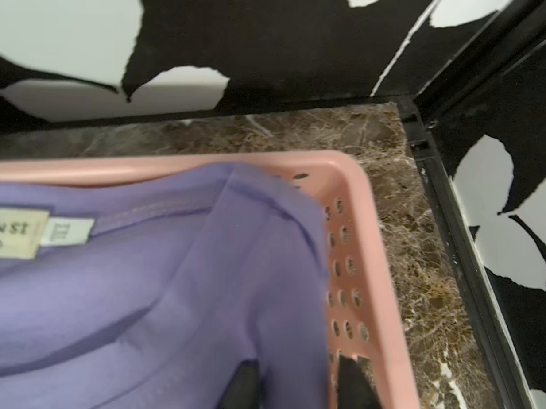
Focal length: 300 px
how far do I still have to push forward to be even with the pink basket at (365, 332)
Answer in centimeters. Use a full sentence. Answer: Ignoring sideways offset, the pink basket is ahead of the fingertips along the tool axis by 3.9 centimeters.
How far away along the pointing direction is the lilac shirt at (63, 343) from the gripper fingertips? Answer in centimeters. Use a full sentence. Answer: Along the tool axis, the lilac shirt sits beyond the tool tip by 1.7 centimeters.
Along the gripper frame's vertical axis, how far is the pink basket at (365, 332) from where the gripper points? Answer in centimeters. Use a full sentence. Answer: The up/down move of the end effector in its own frame that lines it up with the pink basket at (365, 332) is 2.9 centimeters down.
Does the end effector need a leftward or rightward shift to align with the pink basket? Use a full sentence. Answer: Relative to the end effector, the pink basket falls on the right.
